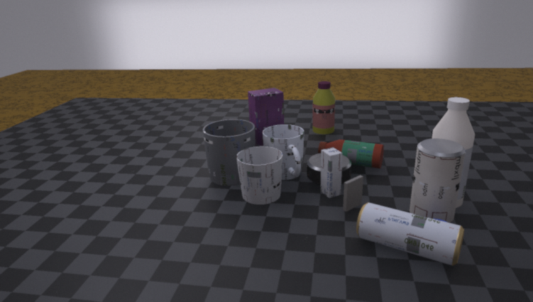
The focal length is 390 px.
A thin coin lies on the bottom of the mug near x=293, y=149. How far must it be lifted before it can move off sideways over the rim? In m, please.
about 0.081 metres
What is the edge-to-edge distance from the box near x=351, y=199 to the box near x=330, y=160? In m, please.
about 0.038 metres
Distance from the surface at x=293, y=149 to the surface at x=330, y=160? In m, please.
about 0.079 metres
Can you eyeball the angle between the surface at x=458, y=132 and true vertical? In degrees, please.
about 27°
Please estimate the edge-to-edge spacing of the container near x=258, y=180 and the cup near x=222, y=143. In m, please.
about 0.013 metres
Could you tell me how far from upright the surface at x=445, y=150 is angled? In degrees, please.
about 90°
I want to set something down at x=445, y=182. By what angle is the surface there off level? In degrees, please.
about 90°
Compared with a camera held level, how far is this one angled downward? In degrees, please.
about 23°
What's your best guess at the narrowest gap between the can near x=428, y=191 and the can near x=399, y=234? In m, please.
about 0.043 metres
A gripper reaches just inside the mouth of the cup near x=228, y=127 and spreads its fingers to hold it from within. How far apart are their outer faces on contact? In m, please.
about 0.093 metres
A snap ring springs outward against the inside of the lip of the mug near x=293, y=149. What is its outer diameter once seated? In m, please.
about 0.077 metres
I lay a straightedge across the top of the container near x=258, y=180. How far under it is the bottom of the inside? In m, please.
about 0.070 metres
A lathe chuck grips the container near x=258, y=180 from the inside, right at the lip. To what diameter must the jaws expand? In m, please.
about 0.078 metres
